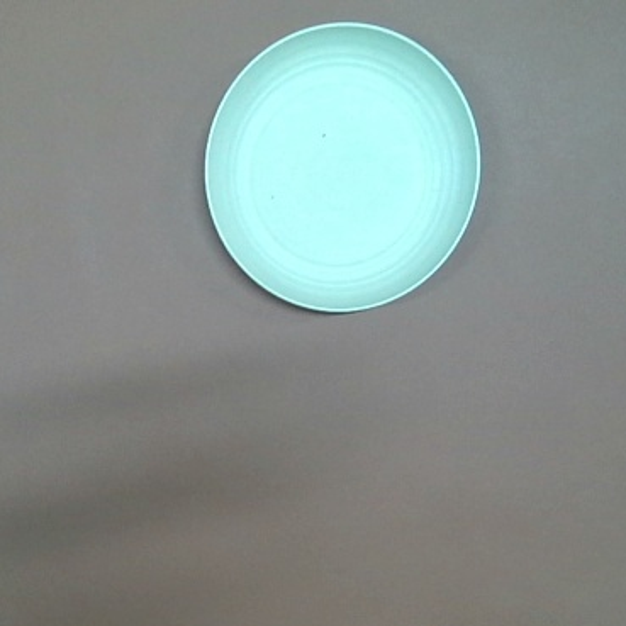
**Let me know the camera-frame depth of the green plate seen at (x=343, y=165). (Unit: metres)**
0.551 m.

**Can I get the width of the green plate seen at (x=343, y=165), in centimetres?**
22.8 cm.

